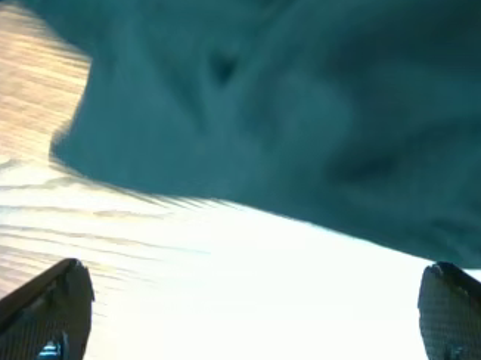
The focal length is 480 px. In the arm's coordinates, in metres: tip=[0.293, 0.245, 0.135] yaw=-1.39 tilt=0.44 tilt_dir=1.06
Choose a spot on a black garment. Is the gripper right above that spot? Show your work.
Black garment: at (400, 31)
Going straight down, the gripper lands at: (358, 143)
Offset right in the picture ≈ 0.017 m
Offset up in the picture ≈ 0.052 m
Picture right, in the arm's axes = (cos(yaw), sin(yaw)) = (cos(-1.39), sin(-1.39)) = (0.180, -0.984)
Picture up, in the arm's axes = (-sin(yaw), cos(yaw)) = (0.984, 0.180)
Move = offset right * picture right + offset up * picture up = 0.017 * (0.180, -0.984) + 0.052 * (0.984, 0.180) = (0.054, -0.007) m
Goal = tip + move = (0.293, 0.245) + (0.054, -0.007) = (0.347, 0.238) m
Length of the move = sqrt(0.054^2 + (-0.007)^2) = 0.054 m
Lined up (within 0.02 m)? 0.054 >= 0.02, so no
